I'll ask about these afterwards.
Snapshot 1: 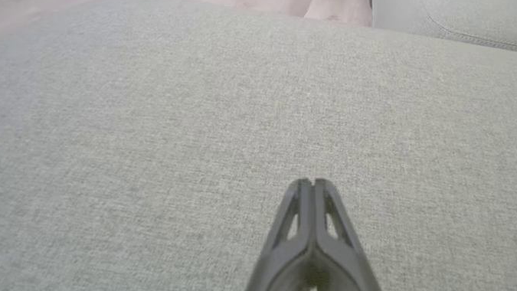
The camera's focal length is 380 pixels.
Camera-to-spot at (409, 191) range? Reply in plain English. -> The spot at (409, 191) lies at roughly 18.5 cm from the camera.
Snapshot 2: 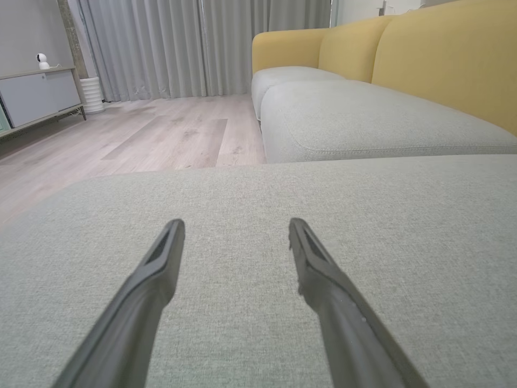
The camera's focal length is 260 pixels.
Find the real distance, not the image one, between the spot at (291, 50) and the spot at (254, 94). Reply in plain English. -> Taking depth into account, the spot at (291, 50) and the spot at (254, 94) are 78.0 cm apart.
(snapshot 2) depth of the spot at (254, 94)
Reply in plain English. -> The camera is separated from the spot at (254, 94) by 214.3 cm.
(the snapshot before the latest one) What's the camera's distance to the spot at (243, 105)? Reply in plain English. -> From the lens, the spot at (243, 105) is about 24.3 cm away.
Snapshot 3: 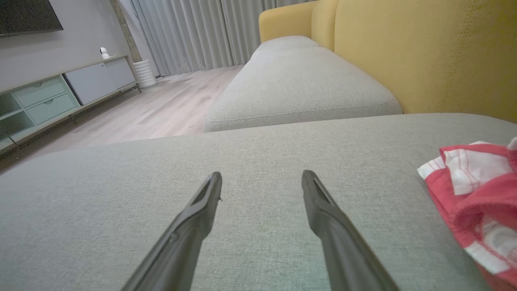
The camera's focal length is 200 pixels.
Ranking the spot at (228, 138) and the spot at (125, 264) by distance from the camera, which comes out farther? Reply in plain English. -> Out of the spot at (228, 138) and the spot at (125, 264), the one further from the camera is the spot at (228, 138).
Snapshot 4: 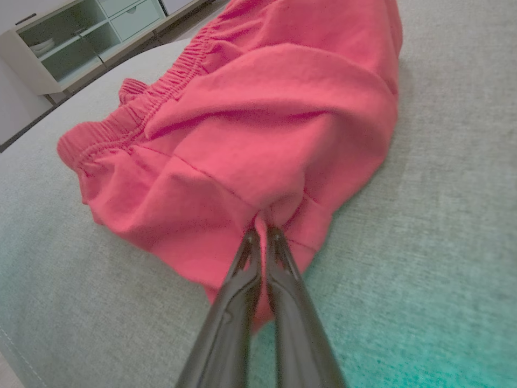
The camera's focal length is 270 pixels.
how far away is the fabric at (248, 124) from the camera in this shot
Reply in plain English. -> Seen from the camera, the fabric at (248, 124) lies at a depth of 11.2 cm.
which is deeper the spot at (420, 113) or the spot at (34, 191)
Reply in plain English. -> Seen from the camera, of the spot at (420, 113) and the spot at (34, 191) the further one is the spot at (34, 191).
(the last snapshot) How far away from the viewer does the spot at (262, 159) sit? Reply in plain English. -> The depth of the spot at (262, 159) is 9.9 cm.
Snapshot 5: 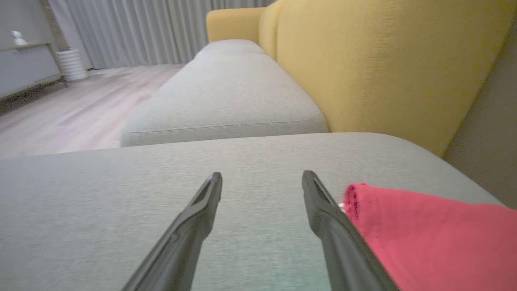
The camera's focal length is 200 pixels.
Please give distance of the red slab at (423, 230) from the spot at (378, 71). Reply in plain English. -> The direct distance between the red slab at (423, 230) and the spot at (378, 71) works out to 35.7 cm.
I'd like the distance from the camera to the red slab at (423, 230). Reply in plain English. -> Measured from the camera, the red slab at (423, 230) is 15.0 cm away.
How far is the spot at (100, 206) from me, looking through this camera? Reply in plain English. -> Along the camera's viewing axis, the spot at (100, 206) is 20.7 cm out.
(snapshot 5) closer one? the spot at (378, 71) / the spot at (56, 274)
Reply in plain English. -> Comparing the spot at (378, 71) with the spot at (56, 274), the nearer to the camera is the spot at (56, 274).
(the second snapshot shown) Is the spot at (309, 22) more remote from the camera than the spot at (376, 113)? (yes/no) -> yes
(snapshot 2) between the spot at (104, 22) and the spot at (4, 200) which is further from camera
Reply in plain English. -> Given the spot at (104, 22) and the spot at (4, 200), the farther one from the lens is the spot at (104, 22).
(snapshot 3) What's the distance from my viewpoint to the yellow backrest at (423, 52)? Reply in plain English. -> The camera's distance to the yellow backrest at (423, 52) comes out to 43.0 cm.
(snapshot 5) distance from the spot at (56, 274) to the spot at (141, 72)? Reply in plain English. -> Going straight from the spot at (56, 274) to the spot at (141, 72) covers 320.7 cm.
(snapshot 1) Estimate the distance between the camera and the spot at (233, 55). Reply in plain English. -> The camera sees the spot at (233, 55) at a depth of 30.4 cm.
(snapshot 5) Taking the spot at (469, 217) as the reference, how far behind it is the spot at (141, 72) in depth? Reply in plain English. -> Relative to the spot at (469, 217), the spot at (141, 72) is further back by 253.7 cm.
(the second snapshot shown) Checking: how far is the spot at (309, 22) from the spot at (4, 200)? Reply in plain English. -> The actual distance between the spot at (309, 22) and the spot at (4, 200) is close to 345.3 cm.
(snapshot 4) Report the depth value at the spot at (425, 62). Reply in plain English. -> The spot at (425, 62) sits 15.2 cm from the camera.
